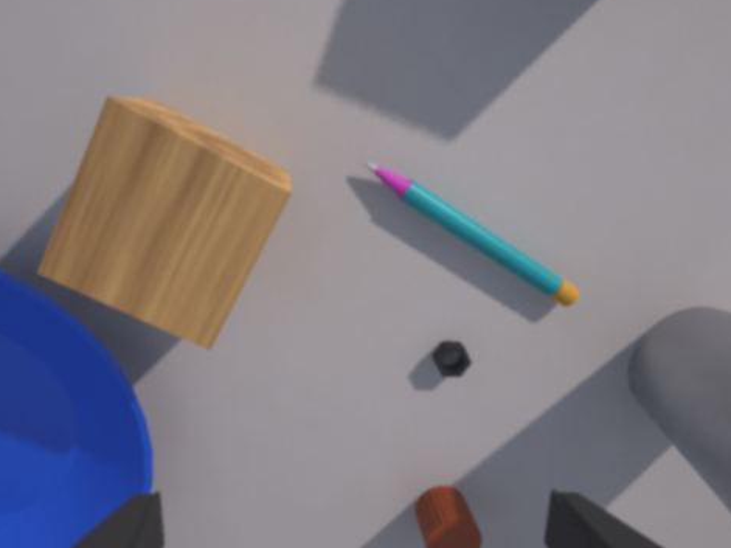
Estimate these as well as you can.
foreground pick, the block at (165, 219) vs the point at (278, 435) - the block at (165, 219)
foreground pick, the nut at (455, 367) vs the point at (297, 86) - the point at (297, 86)
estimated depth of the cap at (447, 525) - 22.6cm
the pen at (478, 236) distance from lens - 20.6cm
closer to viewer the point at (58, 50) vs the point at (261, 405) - the point at (58, 50)
